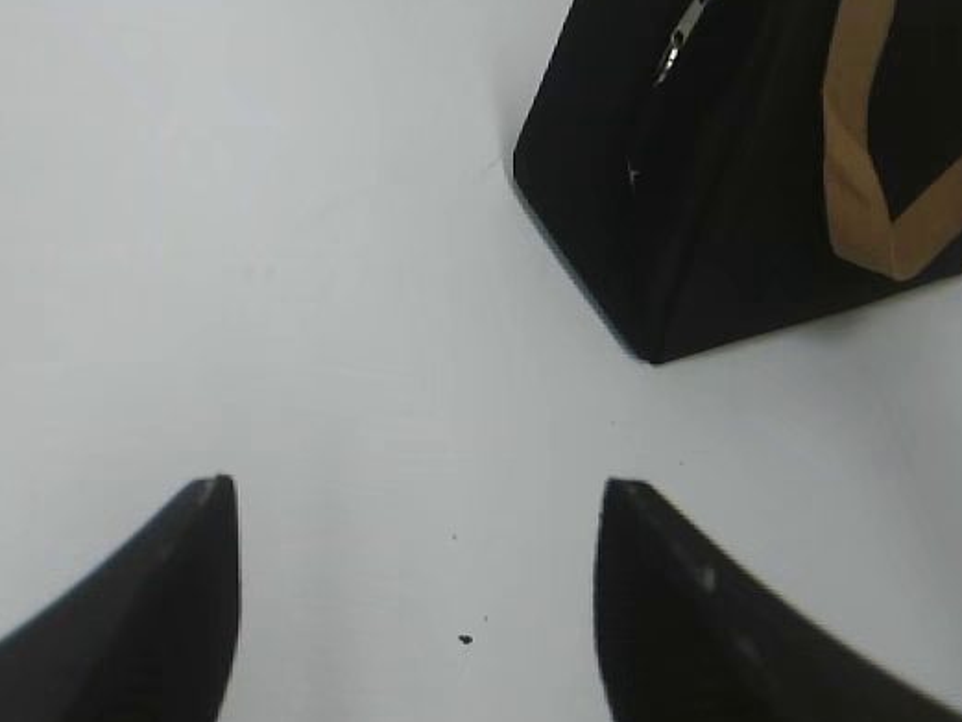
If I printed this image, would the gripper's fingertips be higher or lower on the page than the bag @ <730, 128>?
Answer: Lower
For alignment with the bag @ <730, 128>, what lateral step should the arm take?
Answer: Right by 125 mm
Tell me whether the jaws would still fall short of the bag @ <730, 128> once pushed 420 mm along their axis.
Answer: No
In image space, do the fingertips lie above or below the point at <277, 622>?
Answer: Above
